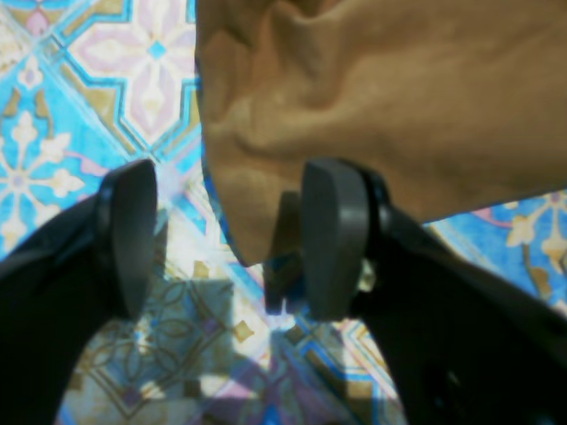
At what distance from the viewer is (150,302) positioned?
166mm

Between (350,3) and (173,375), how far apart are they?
0.608 ft

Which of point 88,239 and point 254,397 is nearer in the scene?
point 88,239

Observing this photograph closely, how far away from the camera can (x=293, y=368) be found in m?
0.169

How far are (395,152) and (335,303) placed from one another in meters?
0.096

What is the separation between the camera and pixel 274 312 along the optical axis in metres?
0.171

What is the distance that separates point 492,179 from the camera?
6.83 inches

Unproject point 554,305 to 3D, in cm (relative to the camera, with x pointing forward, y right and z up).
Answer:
(18.1, 12.0, -4.2)

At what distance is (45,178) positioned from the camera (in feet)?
0.546

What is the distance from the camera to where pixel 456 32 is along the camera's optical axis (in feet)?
0.596

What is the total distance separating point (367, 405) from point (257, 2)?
0.186 m

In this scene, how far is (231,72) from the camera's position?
0.553ft

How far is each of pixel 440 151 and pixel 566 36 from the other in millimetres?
85

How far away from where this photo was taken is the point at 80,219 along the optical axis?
8.4cm

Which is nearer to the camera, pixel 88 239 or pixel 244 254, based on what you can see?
pixel 88 239

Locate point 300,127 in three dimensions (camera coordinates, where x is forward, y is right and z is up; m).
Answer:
(0.164, 0.007, 0.037)

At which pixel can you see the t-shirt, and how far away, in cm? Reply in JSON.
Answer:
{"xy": [434, 87], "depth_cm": 17.5}
